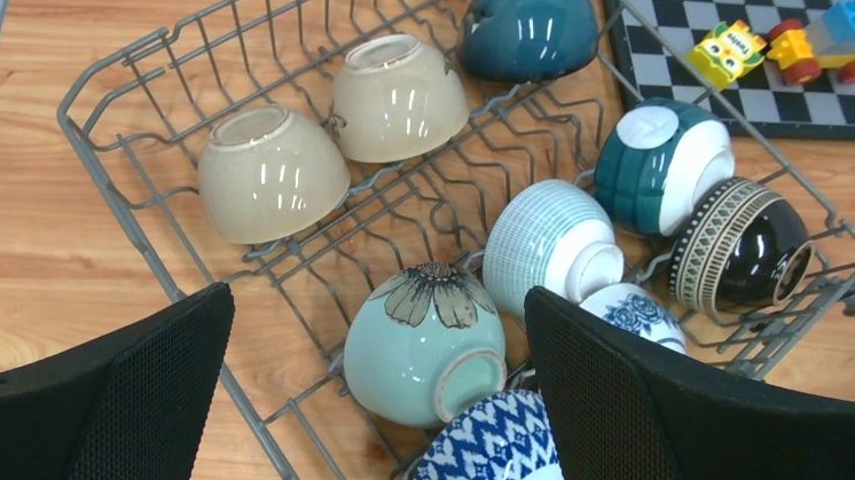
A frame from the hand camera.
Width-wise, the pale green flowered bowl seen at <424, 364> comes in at 11.0 centimeters.
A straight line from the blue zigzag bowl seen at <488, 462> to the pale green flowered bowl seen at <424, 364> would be 6.5 centimeters long.
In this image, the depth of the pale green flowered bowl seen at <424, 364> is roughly 29.5 centimeters.
